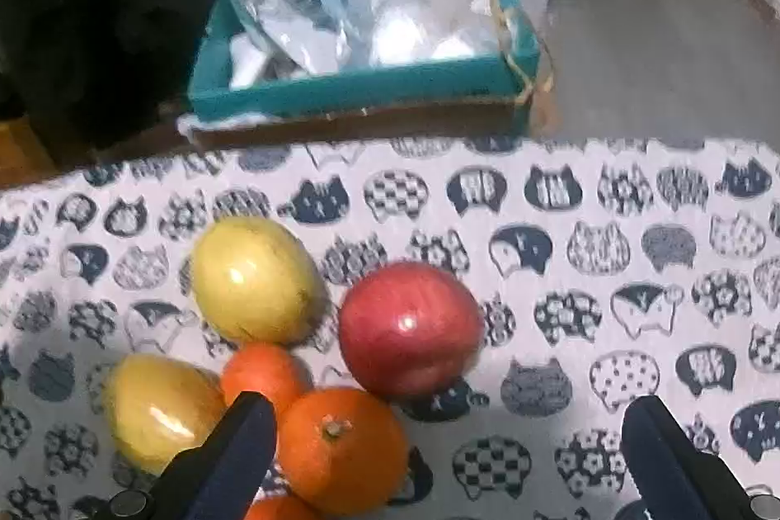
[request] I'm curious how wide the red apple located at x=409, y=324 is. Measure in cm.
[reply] 6.7
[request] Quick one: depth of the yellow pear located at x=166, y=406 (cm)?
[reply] 20.8
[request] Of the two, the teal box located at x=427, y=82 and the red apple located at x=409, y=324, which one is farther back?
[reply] teal box
